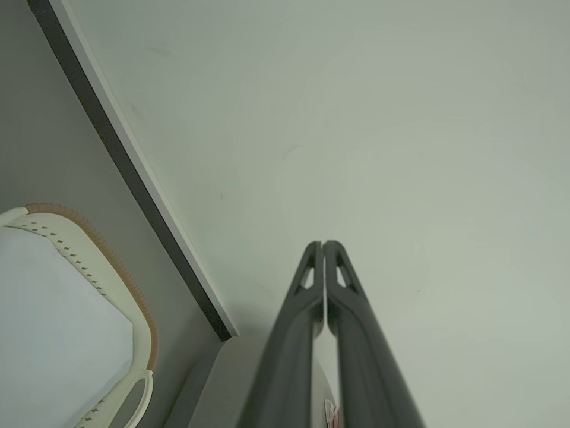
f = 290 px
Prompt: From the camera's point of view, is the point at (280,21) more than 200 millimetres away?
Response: Yes.

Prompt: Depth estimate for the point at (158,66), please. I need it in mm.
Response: 540 millimetres.

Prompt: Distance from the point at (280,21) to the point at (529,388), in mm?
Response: 1222 millimetres.

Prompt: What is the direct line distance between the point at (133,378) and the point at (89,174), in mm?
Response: 382 millimetres.

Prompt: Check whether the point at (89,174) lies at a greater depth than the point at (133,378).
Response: Yes.

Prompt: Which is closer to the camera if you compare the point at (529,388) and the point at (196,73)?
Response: The point at (196,73).

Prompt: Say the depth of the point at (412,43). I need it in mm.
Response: 447 millimetres.

